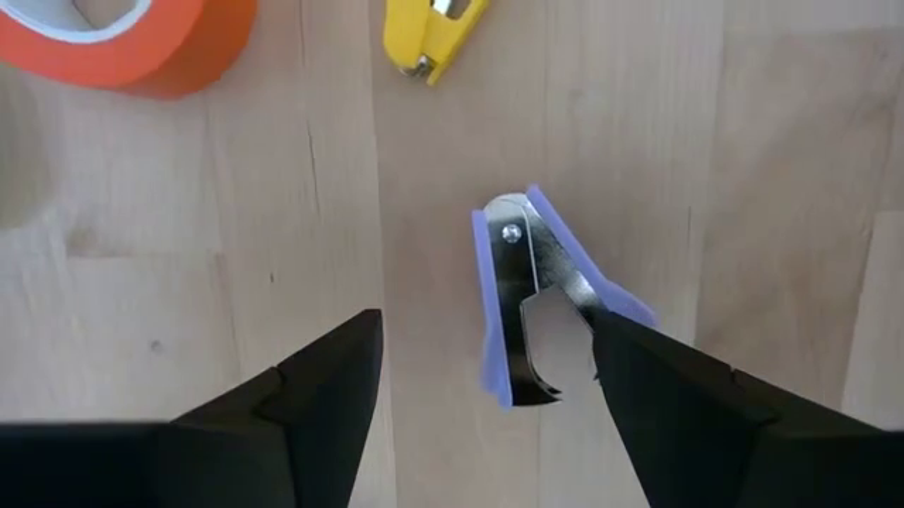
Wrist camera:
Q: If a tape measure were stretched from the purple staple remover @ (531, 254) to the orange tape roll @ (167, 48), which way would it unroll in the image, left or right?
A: left
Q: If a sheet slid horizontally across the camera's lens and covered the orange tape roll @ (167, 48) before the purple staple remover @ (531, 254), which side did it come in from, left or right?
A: left
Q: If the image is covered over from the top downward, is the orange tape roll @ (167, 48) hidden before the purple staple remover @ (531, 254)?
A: yes
